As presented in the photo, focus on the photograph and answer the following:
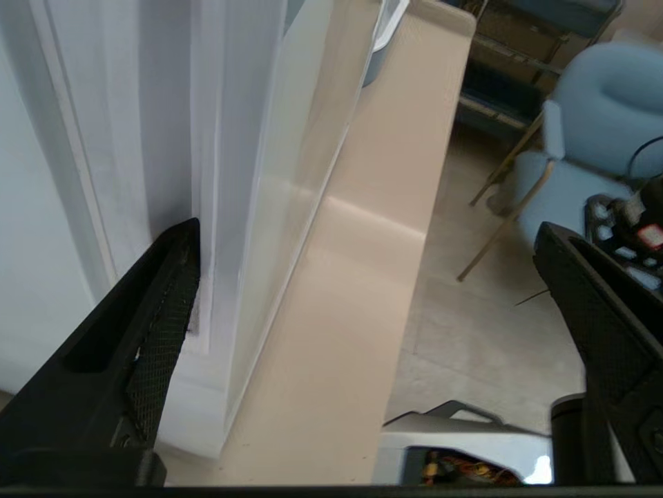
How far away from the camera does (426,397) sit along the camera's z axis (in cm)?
133.9

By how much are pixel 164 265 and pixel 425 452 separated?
3.492 feet

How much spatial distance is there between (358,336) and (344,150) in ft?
0.811

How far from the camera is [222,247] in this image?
0.112 meters

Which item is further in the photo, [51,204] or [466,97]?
[466,97]

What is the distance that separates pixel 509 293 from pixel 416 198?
128.9 cm

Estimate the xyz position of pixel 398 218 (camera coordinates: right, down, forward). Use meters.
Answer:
(0.073, -0.033, 0.491)

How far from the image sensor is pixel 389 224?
0.483 m

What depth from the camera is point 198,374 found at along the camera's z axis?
17.9 cm

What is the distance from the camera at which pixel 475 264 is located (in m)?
1.611

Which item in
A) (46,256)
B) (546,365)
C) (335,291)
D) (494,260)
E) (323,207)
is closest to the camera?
(46,256)

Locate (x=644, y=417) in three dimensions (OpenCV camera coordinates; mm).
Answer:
(56, 30, 80)

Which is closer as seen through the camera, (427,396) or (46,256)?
(46,256)

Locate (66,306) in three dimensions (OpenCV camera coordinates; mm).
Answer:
(-95, 21, 163)

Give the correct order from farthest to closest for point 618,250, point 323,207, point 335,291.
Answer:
point 618,250, point 323,207, point 335,291

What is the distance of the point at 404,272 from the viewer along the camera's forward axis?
1.462 ft

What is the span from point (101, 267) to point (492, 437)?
110.5 centimetres

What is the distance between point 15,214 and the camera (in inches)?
4.83

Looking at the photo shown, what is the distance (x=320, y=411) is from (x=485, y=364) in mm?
1257

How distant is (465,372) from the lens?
1.424 m

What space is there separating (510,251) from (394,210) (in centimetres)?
143.5

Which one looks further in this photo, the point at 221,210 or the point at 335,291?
the point at 335,291

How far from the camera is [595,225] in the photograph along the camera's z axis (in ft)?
2.263
